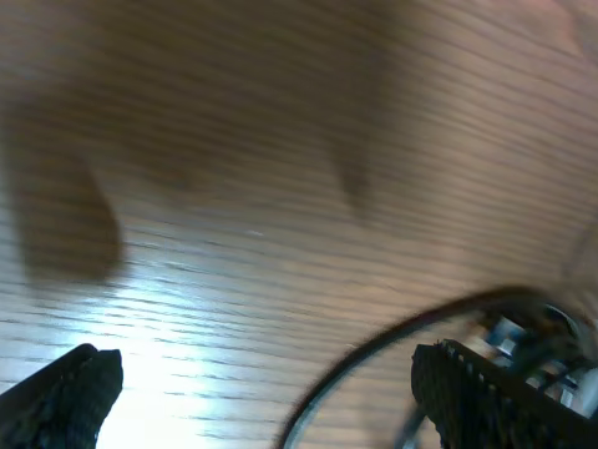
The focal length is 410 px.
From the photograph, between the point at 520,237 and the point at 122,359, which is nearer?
the point at 122,359

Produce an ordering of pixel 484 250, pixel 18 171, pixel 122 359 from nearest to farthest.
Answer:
1. pixel 18 171
2. pixel 122 359
3. pixel 484 250

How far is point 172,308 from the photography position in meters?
0.119

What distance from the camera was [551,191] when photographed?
163mm

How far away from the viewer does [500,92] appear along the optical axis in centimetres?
14.2

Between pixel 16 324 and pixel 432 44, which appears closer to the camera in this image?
pixel 16 324

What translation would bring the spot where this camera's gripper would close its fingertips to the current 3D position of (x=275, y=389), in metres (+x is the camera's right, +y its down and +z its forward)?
(0.000, 0.024, 0.046)

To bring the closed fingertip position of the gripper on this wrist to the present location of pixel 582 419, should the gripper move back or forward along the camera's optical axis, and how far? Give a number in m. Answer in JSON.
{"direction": "back", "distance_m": 0.034}

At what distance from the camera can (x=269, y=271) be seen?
0.128m

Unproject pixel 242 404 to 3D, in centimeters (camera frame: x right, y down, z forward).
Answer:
(-2.0, 6.2, 13.7)

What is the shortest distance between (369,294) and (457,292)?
0.128 ft

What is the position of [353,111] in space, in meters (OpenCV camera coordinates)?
(0.016, -0.034, 0.124)

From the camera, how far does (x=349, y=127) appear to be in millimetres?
125

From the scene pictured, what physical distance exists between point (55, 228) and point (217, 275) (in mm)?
46

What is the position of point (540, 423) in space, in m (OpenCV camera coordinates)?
(0.034, 0.028, 0.059)

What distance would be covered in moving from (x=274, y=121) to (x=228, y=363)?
78 mm

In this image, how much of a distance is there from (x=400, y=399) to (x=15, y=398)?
14.1cm

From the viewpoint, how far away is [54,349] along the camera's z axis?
0.109 meters

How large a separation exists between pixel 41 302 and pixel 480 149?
147mm

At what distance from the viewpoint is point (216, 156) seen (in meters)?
0.112

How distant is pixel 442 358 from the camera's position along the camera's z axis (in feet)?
0.280

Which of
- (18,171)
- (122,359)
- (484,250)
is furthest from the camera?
(484,250)

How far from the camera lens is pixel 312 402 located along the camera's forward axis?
0.148 metres

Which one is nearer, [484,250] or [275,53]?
[275,53]

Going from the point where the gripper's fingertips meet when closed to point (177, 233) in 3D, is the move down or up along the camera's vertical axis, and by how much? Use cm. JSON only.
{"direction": "up", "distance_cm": 3.1}

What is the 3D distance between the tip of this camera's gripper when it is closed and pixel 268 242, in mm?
41

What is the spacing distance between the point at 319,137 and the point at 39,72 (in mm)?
75
